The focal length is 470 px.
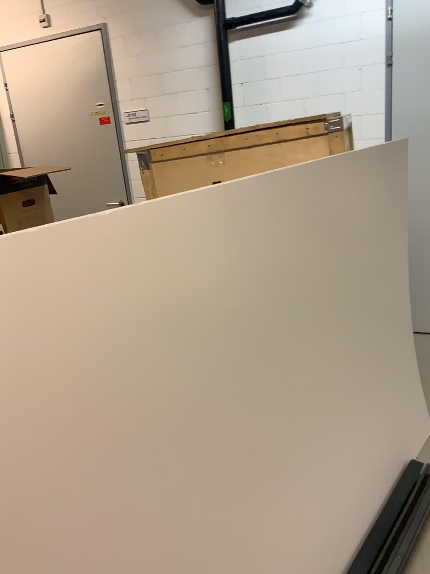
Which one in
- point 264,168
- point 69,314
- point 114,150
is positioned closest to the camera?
point 69,314

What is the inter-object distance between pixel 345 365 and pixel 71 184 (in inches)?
120

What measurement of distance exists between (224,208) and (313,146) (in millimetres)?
657

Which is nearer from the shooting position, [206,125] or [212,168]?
[212,168]

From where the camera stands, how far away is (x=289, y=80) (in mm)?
3166

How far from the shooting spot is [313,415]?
1.62m

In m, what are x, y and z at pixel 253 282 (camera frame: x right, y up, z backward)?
(0.11, -0.01, -1.36)

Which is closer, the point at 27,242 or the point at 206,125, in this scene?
the point at 27,242

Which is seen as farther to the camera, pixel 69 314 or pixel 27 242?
pixel 69 314

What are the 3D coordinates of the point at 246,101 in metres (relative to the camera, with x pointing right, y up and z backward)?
(0.22, 1.25, -3.30)

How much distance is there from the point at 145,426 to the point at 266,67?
9.15 ft

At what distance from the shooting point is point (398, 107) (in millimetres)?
2938

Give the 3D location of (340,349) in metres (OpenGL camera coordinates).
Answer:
(0.47, -0.26, -1.76)

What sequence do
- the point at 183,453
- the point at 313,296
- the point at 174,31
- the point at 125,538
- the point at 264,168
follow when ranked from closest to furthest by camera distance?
the point at 125,538, the point at 183,453, the point at 313,296, the point at 264,168, the point at 174,31

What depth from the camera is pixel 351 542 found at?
1.68 meters

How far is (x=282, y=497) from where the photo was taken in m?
1.46

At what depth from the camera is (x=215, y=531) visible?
4.09ft

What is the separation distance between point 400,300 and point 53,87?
10.6ft

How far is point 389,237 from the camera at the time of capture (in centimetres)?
203

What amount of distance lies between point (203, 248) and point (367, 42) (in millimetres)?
2404

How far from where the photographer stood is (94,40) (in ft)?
11.9

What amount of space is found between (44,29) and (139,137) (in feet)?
3.74

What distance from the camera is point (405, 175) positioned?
223 centimetres
